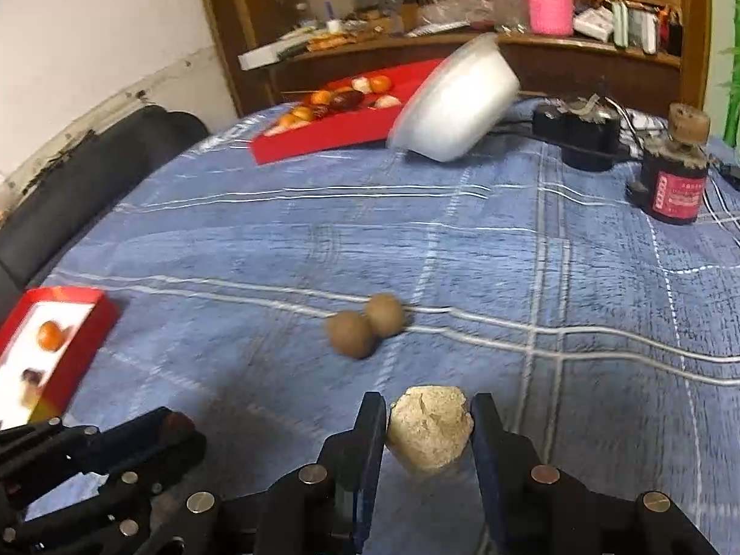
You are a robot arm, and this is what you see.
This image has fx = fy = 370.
**If both were moved onto an empty tray, which would take up more of its surface, the brown nut at (347, 329) or the white bowl at (472, 88)?**
the white bowl

**If a label said the brown nut at (347, 329) is longer than the white bowl at (472, 88), would the label be inaccurate?**
yes

